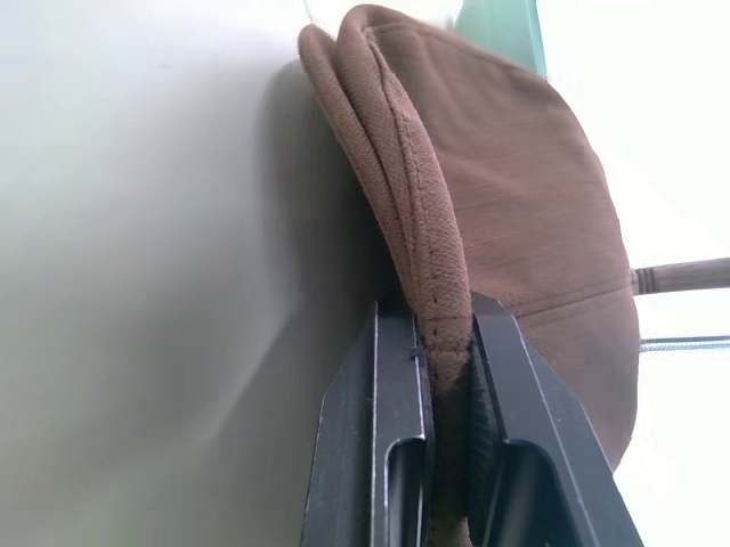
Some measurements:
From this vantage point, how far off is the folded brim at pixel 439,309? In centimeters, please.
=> 7
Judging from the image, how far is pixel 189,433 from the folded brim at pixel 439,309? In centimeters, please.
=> 5
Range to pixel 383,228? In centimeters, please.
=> 8
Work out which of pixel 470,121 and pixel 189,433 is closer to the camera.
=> pixel 189,433
